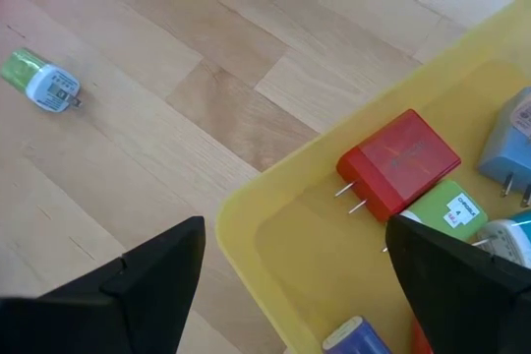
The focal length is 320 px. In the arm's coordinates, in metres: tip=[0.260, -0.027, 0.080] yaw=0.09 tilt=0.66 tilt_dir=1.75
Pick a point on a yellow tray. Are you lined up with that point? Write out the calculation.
Yellow tray: pixel (281, 231)
Going straight down, the gripper lands at: (298, 251)
Gap right in the image ≈ -0.011 m
Gap up in the image ≈ 0.012 m
Image right, in the arm's axes = (cos(yaw), sin(yaw)) = (cos(0.09), sin(0.09)) = (0.996, 0.090)
Image up, in the arm's axes = (-sin(yaw), cos(yaw)) = (-0.090, 0.996)
Move = gap right × image right + gap up × image up = -0.011 × (0.996, 0.090) + 0.012 × (-0.090, 0.996) = (-0.012, 0.011) m
Goal = tip + move = (0.260, -0.027) + (-0.012, 0.011) = (0.248, -0.016) m
Distance to move = √((-0.012)² + 0.011²) = 0.016 m
Lined up (within 0.02 m)? 0.016 < 0.02, so yes
